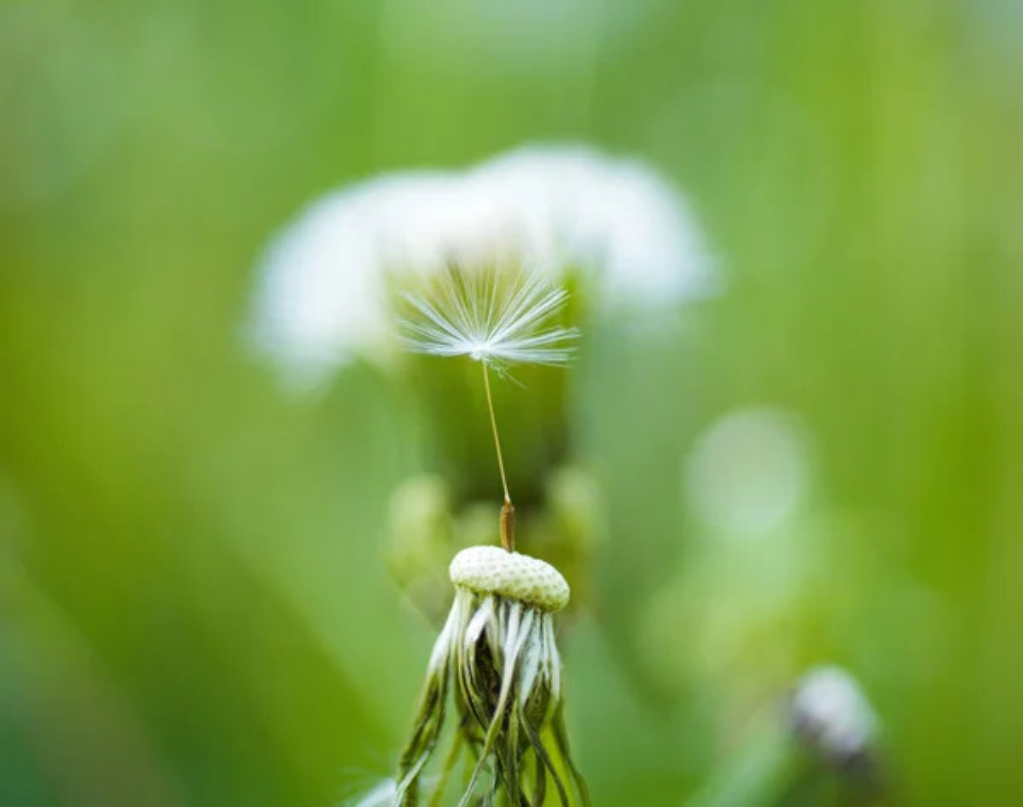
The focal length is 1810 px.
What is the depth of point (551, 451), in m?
0.133
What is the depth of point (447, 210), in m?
0.134
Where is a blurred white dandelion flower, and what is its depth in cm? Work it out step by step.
Location: (473, 227)
Edges: (258, 289), (687, 207)
Apparent size = sqrt((687 - 258)^2 + (289 - 207)^2) = 437 px
Actual size: about 3.4 cm
Depth = focal length * actual size / apparent size = 1810 * 3.4 / 437 = 14.1 cm
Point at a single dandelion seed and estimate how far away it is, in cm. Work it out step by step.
Location: (491, 336)
Edges: (478, 272), (512, 548)
Apparent size = sqrt((512 - 478)^2 + (548 - 272)^2) = 278 px
Actual size: about 1.7 cm
Depth = focal length * actual size / apparent size = 1810 * 1.7 / 278 = 11.1 cm
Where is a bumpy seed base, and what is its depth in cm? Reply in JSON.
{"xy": [510, 577], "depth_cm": 9.9}
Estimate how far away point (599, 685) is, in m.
0.172
